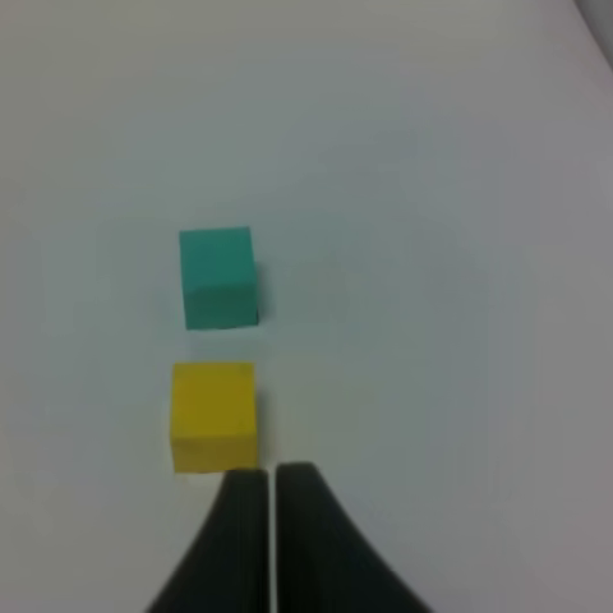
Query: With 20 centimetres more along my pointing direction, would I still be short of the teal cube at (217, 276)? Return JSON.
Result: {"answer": true}
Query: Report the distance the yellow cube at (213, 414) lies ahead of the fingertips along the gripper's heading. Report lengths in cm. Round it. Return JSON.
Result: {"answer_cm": 22}
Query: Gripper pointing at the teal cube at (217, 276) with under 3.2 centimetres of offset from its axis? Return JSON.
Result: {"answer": false}
